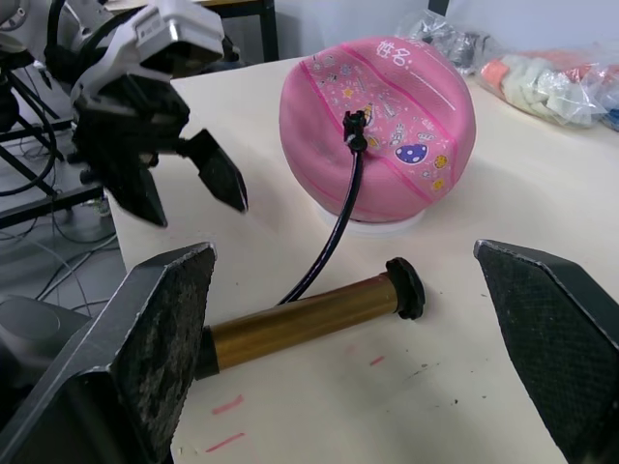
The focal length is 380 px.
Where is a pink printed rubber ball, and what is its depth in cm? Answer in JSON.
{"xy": [378, 127], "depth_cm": 29.8}
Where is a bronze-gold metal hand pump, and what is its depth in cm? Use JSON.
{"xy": [304, 320], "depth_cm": 23.8}
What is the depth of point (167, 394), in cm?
6.8
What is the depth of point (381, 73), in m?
0.309
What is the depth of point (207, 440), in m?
0.209
